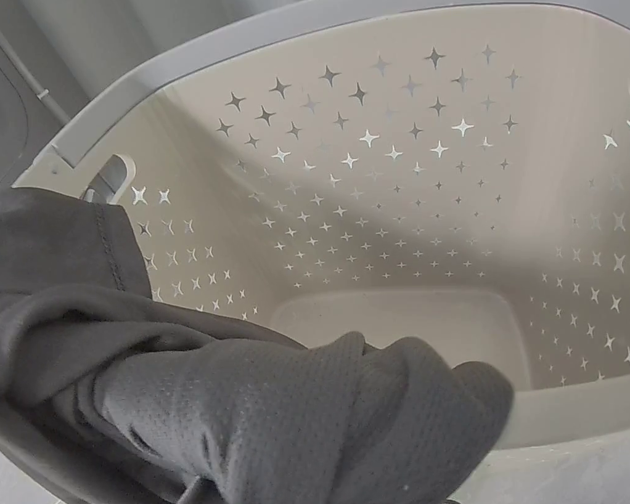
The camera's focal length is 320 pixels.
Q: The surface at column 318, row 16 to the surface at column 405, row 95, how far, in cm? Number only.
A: 8.8
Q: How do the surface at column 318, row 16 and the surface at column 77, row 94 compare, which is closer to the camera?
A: surface at column 318, row 16
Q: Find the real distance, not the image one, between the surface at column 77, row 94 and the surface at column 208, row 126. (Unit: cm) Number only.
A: 46.7
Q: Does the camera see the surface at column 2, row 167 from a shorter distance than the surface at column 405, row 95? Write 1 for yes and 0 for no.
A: 0
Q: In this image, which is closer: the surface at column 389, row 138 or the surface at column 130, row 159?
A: surface at column 130, row 159
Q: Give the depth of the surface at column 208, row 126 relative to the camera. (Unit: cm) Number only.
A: 27.0
